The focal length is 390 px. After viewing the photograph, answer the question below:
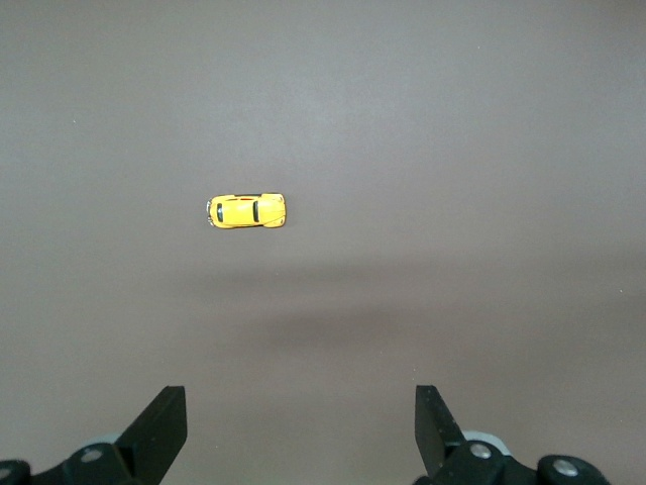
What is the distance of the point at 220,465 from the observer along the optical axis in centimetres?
64.3

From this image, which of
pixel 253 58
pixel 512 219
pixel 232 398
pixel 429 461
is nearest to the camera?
pixel 429 461

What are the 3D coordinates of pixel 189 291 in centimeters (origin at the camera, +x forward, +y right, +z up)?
(59.0, -20.7, -6.7)

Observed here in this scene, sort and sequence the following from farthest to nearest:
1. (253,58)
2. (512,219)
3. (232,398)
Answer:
(232,398) > (512,219) > (253,58)

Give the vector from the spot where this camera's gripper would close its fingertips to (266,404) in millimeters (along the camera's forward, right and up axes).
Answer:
(460, -84, -190)

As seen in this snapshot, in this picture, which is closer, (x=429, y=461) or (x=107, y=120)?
(x=429, y=461)

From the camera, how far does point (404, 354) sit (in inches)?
24.08

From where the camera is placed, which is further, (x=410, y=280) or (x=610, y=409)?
(x=610, y=409)

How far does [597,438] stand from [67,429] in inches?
34.16

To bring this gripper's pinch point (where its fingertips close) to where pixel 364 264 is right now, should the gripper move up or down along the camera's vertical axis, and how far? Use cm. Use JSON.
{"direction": "up", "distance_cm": 3.6}

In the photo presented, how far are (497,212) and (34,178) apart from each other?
0.672 meters

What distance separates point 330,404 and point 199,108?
19.24 inches

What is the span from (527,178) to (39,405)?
830mm

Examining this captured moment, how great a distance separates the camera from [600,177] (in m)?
0.567

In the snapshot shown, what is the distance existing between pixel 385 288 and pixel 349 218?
0.119m

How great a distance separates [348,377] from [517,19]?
569mm

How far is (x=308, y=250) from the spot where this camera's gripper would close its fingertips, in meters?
0.421

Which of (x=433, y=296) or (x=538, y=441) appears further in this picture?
(x=538, y=441)

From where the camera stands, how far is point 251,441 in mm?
635

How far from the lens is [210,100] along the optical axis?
54.1 cm

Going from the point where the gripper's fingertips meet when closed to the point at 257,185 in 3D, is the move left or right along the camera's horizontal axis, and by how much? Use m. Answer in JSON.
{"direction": "left", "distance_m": 0.088}

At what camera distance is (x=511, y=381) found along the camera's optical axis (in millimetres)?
622

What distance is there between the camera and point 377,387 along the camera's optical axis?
0.621 meters

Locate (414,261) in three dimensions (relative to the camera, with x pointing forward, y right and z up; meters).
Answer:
(0.585, 0.132, -0.021)

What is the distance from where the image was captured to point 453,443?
0.113 m

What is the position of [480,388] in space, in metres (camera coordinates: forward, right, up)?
(0.624, 0.248, -0.227)

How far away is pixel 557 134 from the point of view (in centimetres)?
55.5
